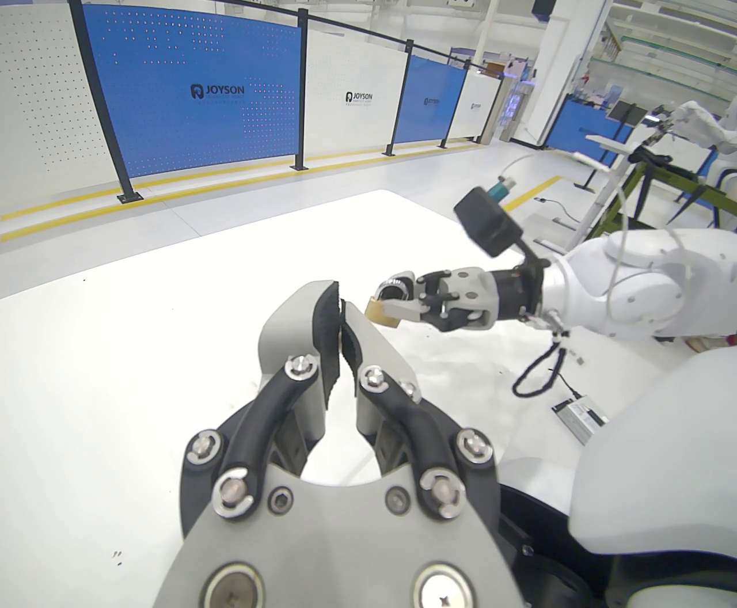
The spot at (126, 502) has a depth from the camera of 224 mm.
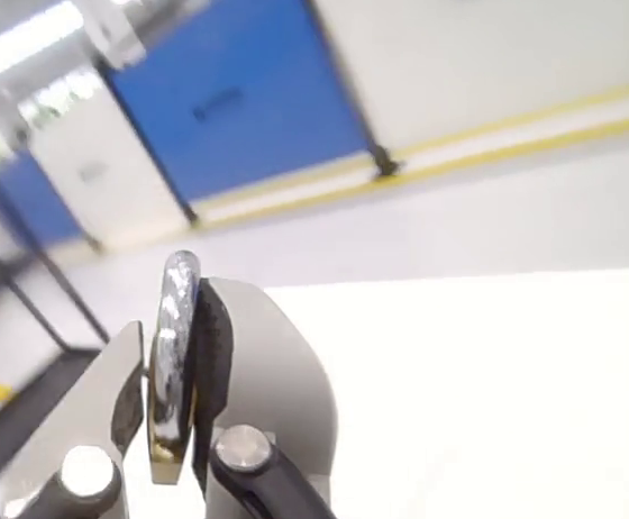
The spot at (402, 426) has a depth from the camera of 435 mm.
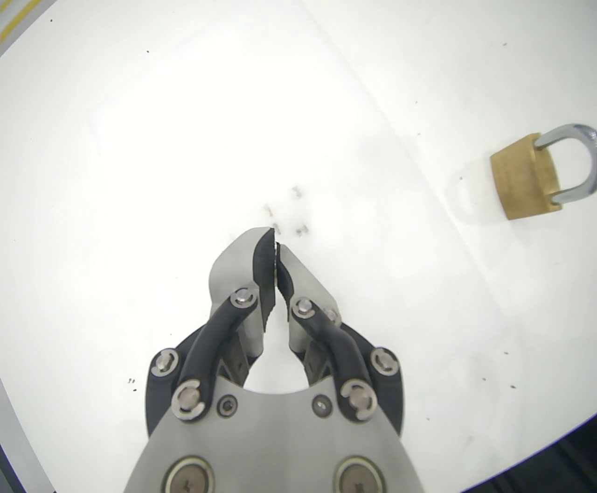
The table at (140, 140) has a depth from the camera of 177 mm.
